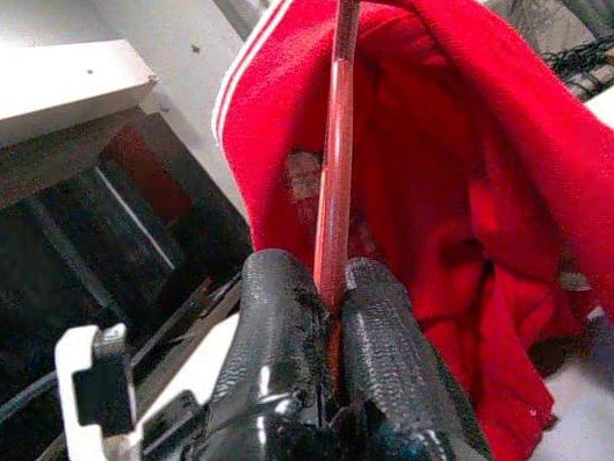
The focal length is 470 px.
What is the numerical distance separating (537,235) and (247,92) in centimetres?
14.0

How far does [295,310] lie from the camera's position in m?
0.070

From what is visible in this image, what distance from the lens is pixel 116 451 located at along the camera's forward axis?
0.684 feet

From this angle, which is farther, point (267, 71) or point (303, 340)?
point (267, 71)

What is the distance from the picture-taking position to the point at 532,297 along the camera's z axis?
9.16 inches

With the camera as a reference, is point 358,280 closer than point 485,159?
Yes

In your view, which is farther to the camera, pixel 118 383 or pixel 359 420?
pixel 118 383

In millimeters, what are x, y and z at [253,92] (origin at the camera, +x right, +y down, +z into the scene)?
(-21, -53, 178)

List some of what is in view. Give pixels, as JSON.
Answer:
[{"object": "thin red hanger", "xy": [340, 130]}]

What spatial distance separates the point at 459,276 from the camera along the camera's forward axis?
0.246 metres

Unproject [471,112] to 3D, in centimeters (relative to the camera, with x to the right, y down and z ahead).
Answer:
(6.8, -4.9, 19.8)

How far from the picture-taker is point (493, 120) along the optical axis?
7.47 inches

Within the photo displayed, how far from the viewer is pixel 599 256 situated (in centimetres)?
19.0

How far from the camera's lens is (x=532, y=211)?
207 millimetres

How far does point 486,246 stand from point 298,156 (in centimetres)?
10.0

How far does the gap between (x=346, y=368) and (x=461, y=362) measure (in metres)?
0.206

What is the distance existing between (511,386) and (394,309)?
20.2 cm

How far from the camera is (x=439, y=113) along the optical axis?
20.4 centimetres
